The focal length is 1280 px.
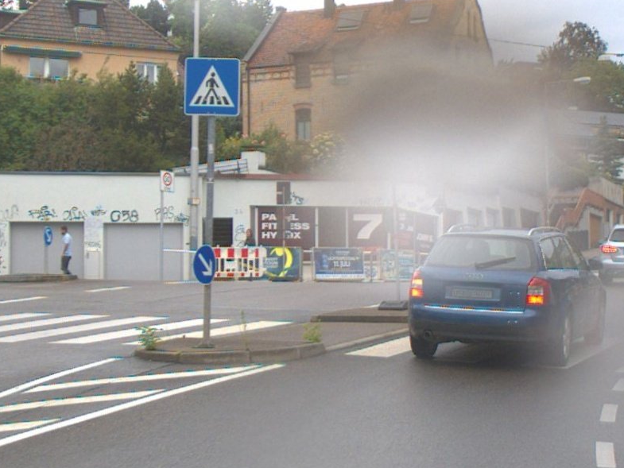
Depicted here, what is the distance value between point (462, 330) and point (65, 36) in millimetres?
50875

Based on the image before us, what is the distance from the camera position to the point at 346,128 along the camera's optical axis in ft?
232

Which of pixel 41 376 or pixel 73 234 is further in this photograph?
pixel 73 234

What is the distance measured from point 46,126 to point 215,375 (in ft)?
120

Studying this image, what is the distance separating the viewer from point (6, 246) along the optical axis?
137 feet

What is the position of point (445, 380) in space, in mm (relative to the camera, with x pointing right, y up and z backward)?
(1312, -1365, -12611)

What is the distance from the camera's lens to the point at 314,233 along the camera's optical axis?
43.9 m

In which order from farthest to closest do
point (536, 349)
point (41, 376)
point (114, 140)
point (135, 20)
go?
point (135, 20) → point (114, 140) → point (536, 349) → point (41, 376)

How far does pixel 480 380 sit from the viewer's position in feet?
41.7

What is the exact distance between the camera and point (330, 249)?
38413 mm

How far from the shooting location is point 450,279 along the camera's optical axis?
13.2m

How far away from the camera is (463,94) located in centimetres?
7151

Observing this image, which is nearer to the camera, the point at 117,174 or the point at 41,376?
the point at 41,376

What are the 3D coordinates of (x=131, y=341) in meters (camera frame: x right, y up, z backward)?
(-2.23, -1.26, -15.84)

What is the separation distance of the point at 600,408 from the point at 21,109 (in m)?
39.9

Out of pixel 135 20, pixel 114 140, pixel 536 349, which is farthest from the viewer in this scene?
pixel 135 20

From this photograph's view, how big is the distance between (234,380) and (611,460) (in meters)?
4.63

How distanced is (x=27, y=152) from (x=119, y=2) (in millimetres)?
18711

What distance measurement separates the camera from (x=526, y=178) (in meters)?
63.3

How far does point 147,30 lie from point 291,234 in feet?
94.5

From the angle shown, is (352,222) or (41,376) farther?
(352,222)

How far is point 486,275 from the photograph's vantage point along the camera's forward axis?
13.1 meters

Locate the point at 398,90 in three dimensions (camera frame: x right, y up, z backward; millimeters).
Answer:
(4682, 7459, -69604)
